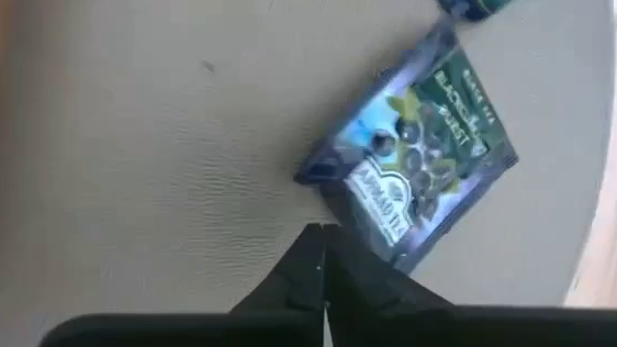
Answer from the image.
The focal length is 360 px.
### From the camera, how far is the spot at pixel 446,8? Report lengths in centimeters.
13.1

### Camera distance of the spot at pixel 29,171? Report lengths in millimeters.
96

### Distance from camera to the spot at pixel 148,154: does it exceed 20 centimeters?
no

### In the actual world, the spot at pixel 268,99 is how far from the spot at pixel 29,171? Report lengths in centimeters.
7.2

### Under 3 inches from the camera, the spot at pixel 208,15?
no

